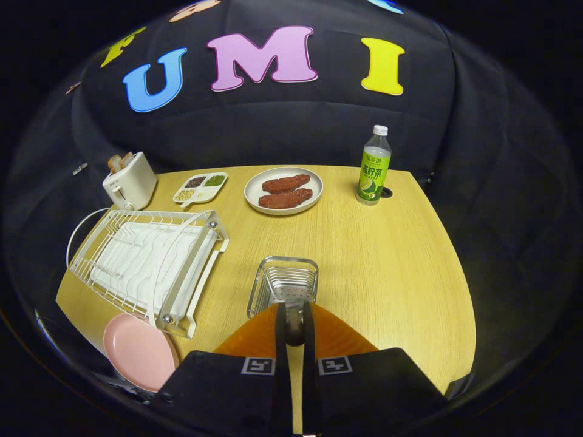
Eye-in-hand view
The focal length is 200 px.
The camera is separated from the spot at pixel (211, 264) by 34.1 cm.
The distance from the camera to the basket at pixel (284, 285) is 27.6 cm.
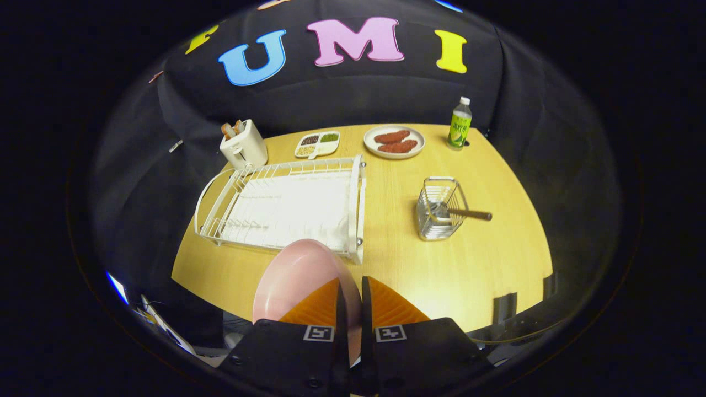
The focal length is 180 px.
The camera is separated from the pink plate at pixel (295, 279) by 20.3 cm.
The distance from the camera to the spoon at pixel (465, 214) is 25.5 cm.
